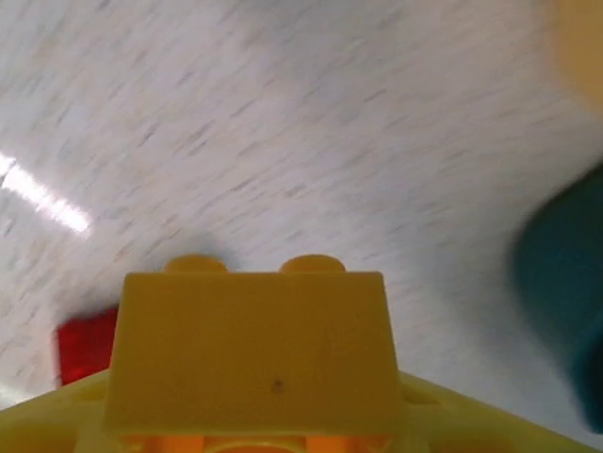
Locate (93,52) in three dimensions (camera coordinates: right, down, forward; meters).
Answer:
(-0.063, -0.052, 0.163)

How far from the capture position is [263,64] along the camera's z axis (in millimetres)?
188

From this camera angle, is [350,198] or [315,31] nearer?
[315,31]

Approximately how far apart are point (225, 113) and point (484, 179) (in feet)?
0.447

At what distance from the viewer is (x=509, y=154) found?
0.267 m

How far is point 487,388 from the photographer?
409 mm

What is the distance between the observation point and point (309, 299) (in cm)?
7.5

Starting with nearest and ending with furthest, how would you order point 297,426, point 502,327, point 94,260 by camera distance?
1. point 297,426
2. point 94,260
3. point 502,327

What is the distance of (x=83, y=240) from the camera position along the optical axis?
203 mm

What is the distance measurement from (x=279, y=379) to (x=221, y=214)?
157 mm

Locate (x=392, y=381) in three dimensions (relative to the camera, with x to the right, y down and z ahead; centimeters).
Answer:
(1.0, 1.8, 6.9)

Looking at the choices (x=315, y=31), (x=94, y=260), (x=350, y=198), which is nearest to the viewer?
(x=315, y=31)

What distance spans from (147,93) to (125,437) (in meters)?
0.135

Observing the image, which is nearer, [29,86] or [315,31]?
[29,86]

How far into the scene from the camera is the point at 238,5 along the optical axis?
0.172m

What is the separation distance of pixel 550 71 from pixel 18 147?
21.2 centimetres

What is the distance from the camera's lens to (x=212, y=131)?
0.196 meters

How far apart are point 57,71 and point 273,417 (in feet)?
0.450

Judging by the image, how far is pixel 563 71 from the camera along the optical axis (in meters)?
0.223

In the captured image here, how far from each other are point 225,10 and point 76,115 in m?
0.058

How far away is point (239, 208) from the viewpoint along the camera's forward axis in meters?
0.223

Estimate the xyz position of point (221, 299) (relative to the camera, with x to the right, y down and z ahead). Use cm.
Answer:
(-1.1, 1.0, 7.4)

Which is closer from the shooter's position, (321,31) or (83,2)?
(83,2)
